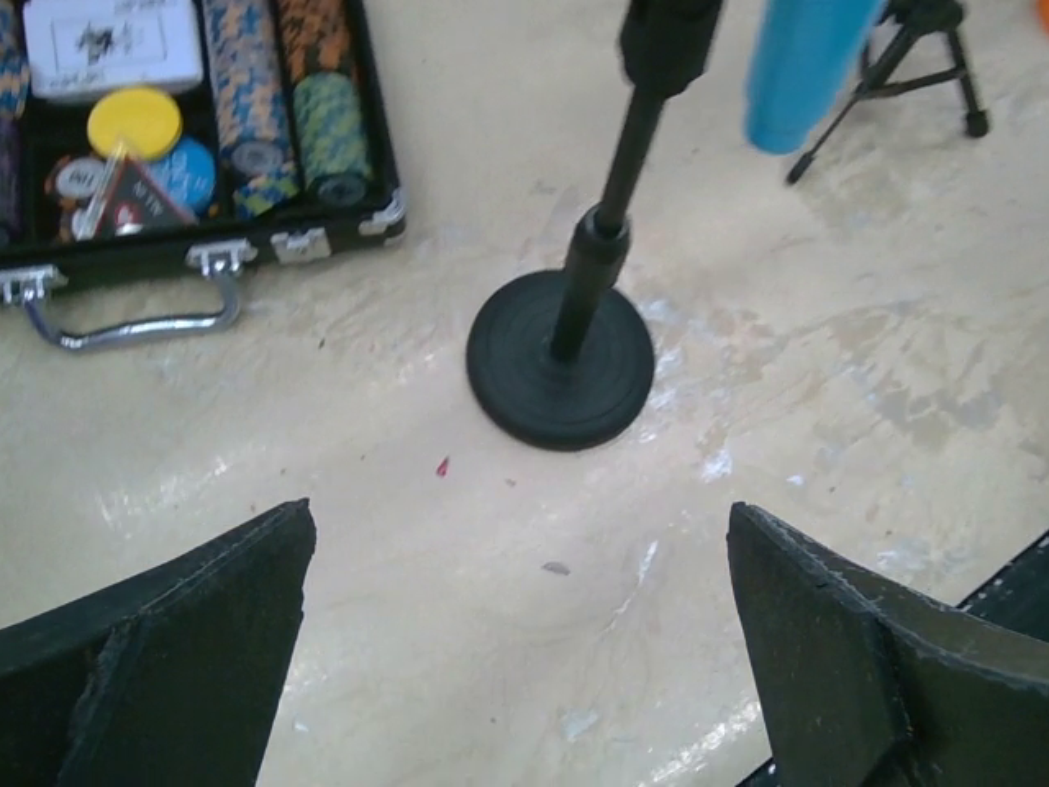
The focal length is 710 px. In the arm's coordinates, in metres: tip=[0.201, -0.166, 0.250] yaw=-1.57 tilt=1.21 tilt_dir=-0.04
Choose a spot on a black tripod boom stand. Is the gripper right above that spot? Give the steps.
Black tripod boom stand: pixel (559, 348)
Where the gripper would land: (489, 606)
Gap right in the picture ≈ 0.032 m
Gap up in the picture ≈ 0.134 m
Picture right, in the arm's axes = (cos(yaw), sin(yaw)) = (cos(-1.57), sin(-1.57)) = (0.001, -1.000)
Picture up, in the arm's axes = (-sin(yaw), cos(yaw)) = (1.000, 0.001)
Move = gap right × picture right + gap up × picture up = 0.032 × (0.001, -1.000) + 0.134 × (1.000, 0.001) = (0.134, -0.032) m
Goal = tip + move = (0.201, -0.166) + (0.134, -0.032) = (0.335, -0.198) m
Length of the move = √(0.134² + (-0.032)²) = 0.138 m
Lined up (within 0.02 m)? 0.138 ≥ 0.02, so no
